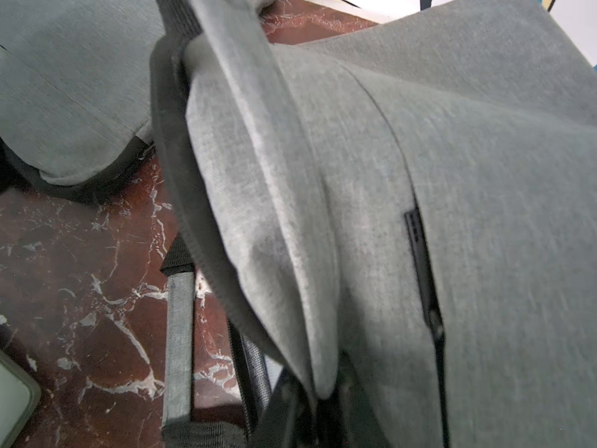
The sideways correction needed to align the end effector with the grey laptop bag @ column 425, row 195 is 3.9 centimeters to the right.
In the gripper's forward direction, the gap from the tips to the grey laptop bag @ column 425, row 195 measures 2.4 centimeters.
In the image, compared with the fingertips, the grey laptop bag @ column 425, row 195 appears higher.
